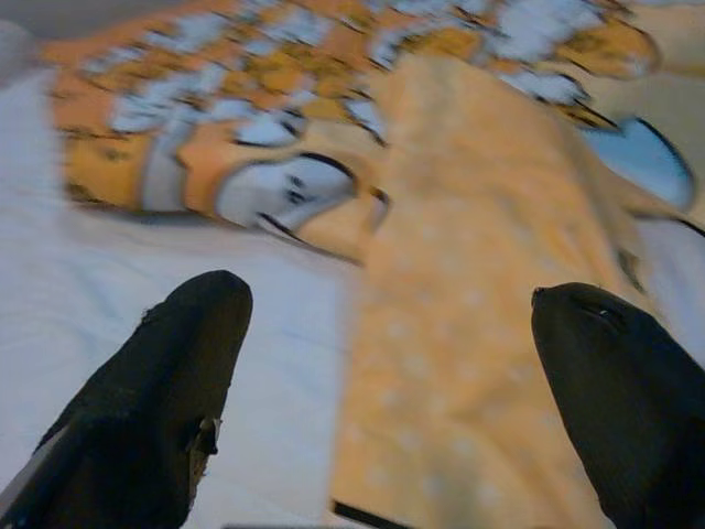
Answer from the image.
1. the camera and pixel (666, 77) less than 200 millimetres apart? (Y/N)
N.
2. the camera and pixel (240, 31) less than 1500 millimetres apart? (Y/N)
Y.
3. the camera and pixel (347, 213) less than 500 millimetres apart? (Y/N)
Y.
